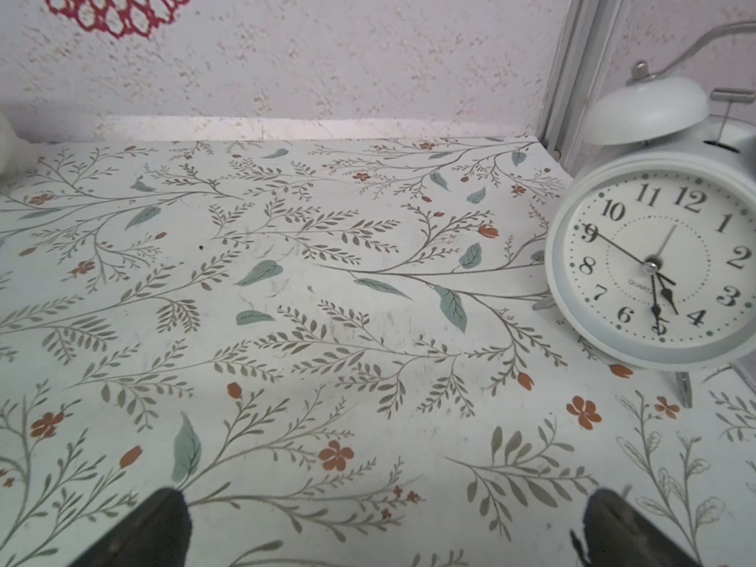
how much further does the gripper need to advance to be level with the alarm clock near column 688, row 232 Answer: The alarm clock lies ahead of the gripper tips, along the gripper axis, by 11.8 centimeters.
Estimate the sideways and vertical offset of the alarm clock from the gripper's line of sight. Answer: The end effector points straight at the alarm clock after shifting 13.8 centimeters right and 2.1 centimeters up.
